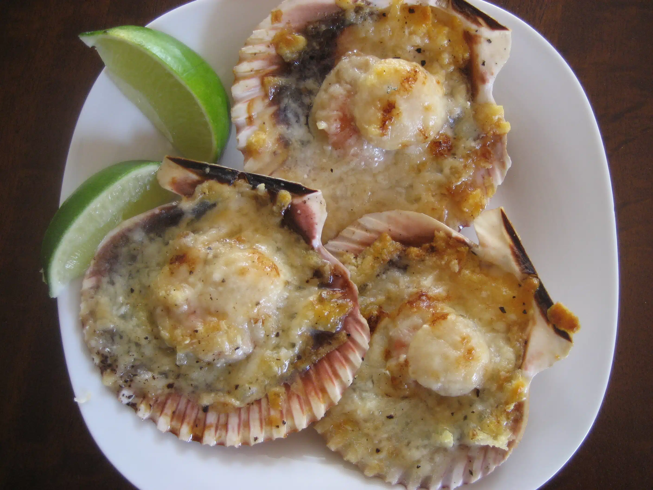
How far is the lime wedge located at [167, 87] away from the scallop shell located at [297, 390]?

Approximately 10.6 centimetres.

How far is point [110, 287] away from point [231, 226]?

Approximately 4.2 centimetres.

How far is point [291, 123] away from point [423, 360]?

Approximately 8.9 centimetres.

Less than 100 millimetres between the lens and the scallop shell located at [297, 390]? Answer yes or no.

No.

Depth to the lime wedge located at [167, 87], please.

Approximately 20.9 centimetres.

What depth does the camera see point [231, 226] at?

Approximately 19.8 centimetres.

